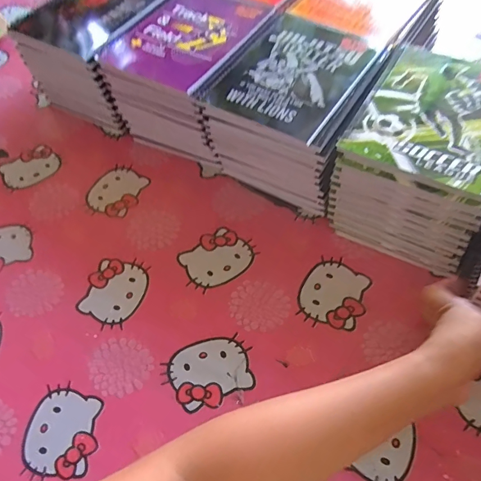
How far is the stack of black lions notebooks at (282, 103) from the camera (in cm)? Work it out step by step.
Opposite edges: (317, 23), (251, 186)
Real size ~ 22.7 cm
Size in the image = sqrt((317 - 251)**2 + (186 - 23)**2) = 176 px
Focal length ~ 430 px
Depth = focal length * real size / size in the image = 430 * 22.7 / 176 = 55.5 cm
